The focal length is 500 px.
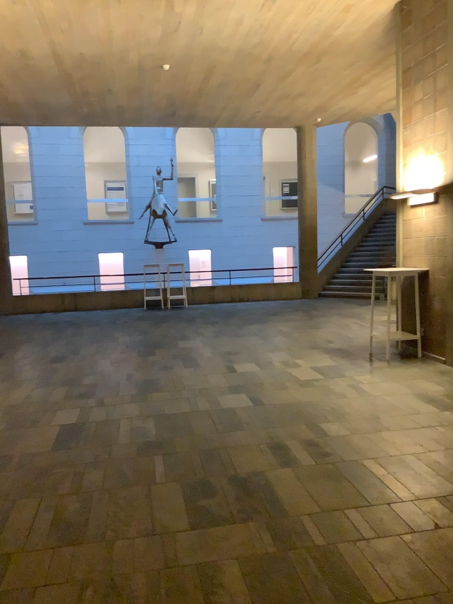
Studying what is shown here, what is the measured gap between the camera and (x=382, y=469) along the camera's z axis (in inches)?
132

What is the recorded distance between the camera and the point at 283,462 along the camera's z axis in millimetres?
3533

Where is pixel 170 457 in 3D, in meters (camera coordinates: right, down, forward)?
(-0.41, 1.18, 3.67)

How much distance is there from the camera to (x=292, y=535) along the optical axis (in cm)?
264

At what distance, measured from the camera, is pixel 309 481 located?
3234 mm

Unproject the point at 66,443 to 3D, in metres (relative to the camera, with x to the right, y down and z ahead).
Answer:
(-1.26, 1.17, 3.96)

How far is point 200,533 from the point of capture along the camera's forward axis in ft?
8.83

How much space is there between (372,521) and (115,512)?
4.79 feet

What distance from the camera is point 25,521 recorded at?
2.86 meters

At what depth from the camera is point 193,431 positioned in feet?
13.7

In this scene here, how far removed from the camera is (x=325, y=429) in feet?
13.5

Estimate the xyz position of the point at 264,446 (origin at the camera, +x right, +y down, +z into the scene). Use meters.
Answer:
(0.30, 1.15, 3.84)

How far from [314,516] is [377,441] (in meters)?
1.23

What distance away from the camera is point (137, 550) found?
2570 millimetres
